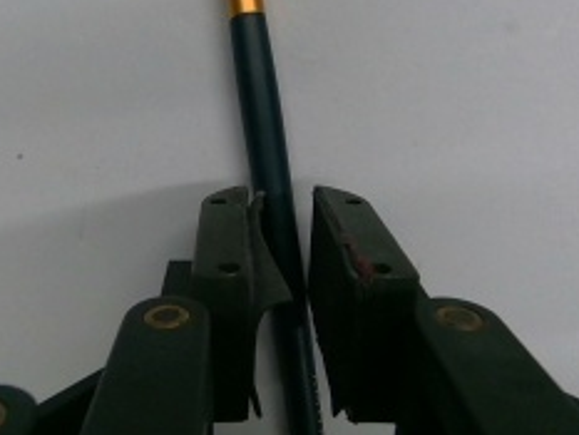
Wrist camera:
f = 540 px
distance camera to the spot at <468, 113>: 4.6 inches.
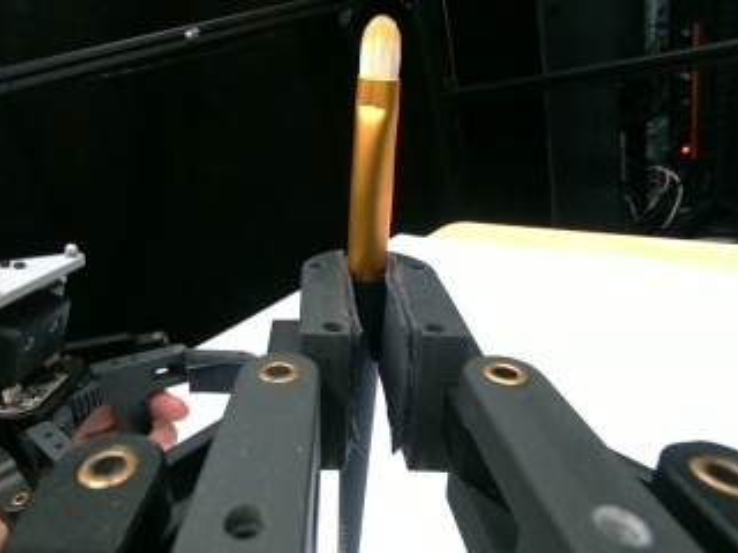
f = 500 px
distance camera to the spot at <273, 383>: 2.7 inches.
